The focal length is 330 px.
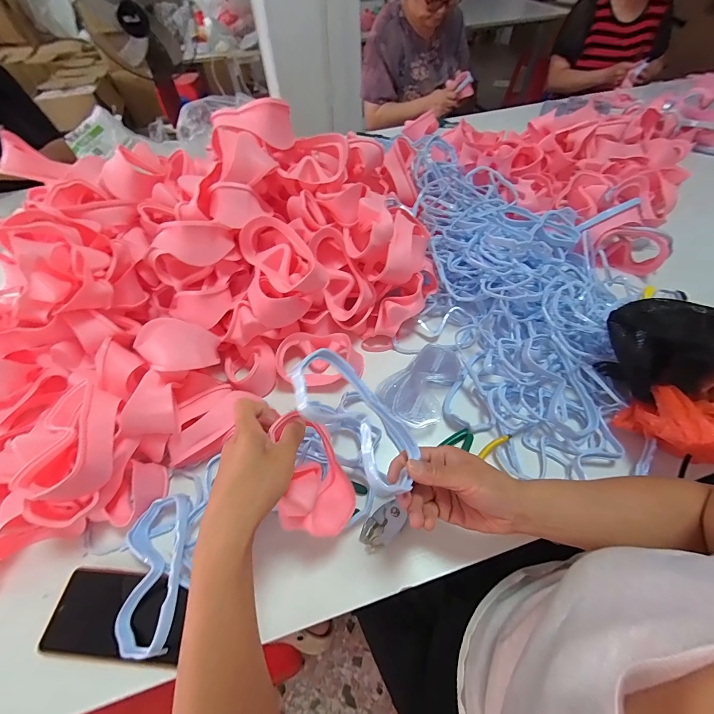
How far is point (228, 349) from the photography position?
0.552 meters

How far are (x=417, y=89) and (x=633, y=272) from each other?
115.0 centimetres

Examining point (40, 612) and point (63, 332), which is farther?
point (63, 332)

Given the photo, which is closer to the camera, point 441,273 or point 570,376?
point 570,376

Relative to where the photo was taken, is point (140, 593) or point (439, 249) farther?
point (439, 249)

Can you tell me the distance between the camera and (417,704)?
450 millimetres

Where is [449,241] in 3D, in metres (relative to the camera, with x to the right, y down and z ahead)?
(0.171, -0.213, 0.607)

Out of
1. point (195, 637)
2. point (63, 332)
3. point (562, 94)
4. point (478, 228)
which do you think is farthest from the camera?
point (562, 94)

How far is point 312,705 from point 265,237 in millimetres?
1168

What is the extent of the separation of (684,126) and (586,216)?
566 mm

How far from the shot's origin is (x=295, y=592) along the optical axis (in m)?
0.375

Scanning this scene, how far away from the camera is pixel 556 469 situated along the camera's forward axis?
44.6cm

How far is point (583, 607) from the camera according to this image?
25.2 cm

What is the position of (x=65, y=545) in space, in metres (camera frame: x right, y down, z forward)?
(-0.372, 0.241, 0.421)

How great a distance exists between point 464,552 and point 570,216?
613 mm

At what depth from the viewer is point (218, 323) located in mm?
541

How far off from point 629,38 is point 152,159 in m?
1.930

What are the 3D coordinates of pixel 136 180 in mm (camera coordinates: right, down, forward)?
(-331, -265, 494)

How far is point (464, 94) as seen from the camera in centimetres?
120.5

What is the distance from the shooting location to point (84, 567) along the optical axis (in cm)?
39.2

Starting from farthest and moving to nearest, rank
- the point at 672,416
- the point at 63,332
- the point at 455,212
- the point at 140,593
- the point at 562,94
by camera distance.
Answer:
the point at 562,94 > the point at 455,212 > the point at 63,332 > the point at 672,416 > the point at 140,593

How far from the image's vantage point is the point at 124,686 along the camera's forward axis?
0.339m

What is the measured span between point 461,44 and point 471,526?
68.52 inches
